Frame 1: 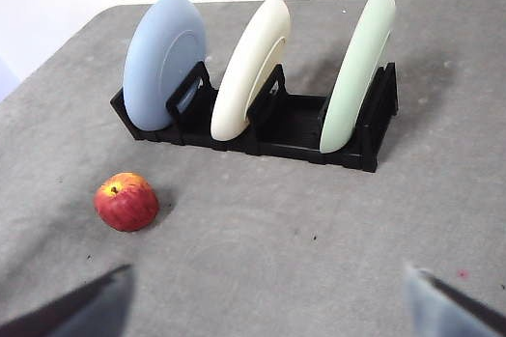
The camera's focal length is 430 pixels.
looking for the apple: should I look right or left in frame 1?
Left.

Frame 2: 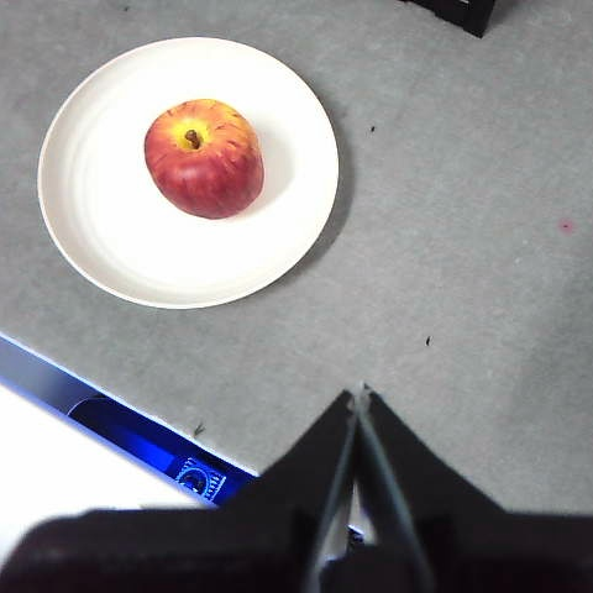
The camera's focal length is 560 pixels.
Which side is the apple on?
Left.

